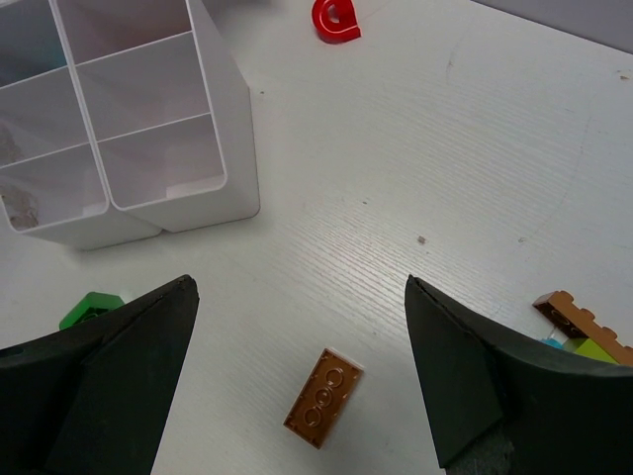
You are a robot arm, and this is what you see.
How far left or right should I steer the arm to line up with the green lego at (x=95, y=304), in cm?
left by 17.4 cm

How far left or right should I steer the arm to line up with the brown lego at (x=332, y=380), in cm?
right by 1.8 cm

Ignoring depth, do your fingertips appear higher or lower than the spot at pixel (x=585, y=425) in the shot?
higher

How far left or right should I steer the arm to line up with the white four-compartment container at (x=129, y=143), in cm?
left by 13.5 cm

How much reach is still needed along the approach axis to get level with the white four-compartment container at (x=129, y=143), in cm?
roughly 15.6 cm

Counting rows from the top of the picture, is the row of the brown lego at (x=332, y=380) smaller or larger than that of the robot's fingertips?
larger

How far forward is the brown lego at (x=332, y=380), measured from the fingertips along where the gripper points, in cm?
roughly 2.1 cm

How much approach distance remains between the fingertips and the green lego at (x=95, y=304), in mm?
roughly 76 mm

